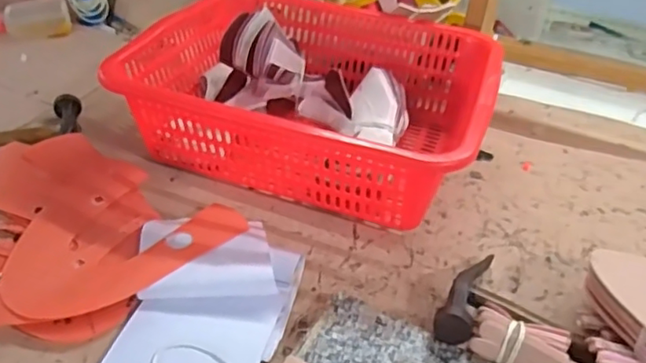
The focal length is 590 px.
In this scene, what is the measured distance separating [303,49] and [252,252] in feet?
1.249

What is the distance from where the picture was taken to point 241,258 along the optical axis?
57.0 centimetres

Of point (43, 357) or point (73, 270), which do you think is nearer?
point (43, 357)

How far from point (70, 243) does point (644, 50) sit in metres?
0.924

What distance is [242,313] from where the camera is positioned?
0.538m

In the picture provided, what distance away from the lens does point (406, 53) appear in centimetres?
80.7

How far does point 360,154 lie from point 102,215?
10.92 inches

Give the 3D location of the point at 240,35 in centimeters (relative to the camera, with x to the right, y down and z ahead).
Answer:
(-10.1, -17.9, 71.4)

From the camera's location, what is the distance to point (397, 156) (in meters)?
0.570

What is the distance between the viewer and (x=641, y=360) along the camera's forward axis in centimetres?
49.6

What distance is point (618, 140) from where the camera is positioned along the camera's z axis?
807mm

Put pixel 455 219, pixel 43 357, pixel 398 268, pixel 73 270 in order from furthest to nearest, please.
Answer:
pixel 455 219
pixel 398 268
pixel 73 270
pixel 43 357

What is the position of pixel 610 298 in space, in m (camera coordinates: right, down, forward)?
(0.255, 0.103, 0.525)

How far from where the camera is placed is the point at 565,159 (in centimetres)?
78.6

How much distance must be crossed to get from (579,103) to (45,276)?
74.4 centimetres

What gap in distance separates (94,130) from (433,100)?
45.0cm

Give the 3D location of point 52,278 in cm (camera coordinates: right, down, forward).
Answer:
(-25.0, 8.9, 55.2)

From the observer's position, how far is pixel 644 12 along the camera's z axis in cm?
192.6

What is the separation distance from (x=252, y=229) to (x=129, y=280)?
129 millimetres

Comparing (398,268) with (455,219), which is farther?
(455,219)

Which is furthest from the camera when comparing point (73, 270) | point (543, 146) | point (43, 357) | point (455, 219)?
point (543, 146)

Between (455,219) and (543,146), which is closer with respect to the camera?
(455,219)

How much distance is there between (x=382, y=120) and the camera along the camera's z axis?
71.8 centimetres
